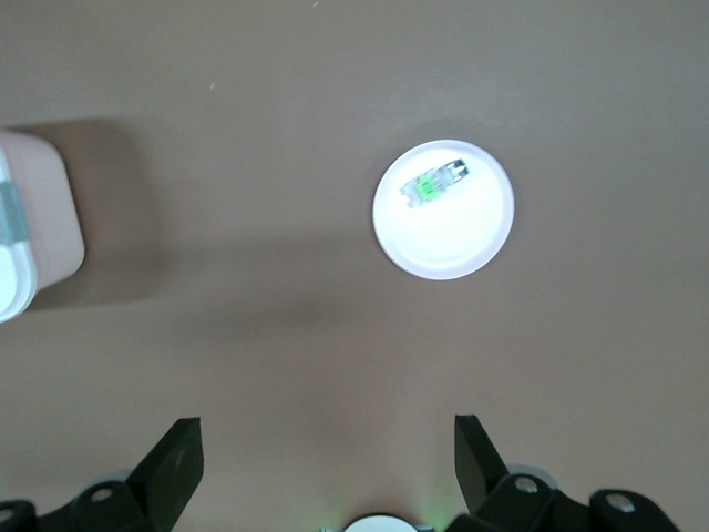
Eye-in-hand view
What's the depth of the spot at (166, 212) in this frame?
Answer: 600 millimetres
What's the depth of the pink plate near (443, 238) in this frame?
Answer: 592 millimetres
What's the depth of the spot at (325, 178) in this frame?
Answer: 583 millimetres
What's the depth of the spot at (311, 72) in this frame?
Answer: 554 millimetres
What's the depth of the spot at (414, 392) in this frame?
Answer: 645 millimetres
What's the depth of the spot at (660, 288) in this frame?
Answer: 597 millimetres
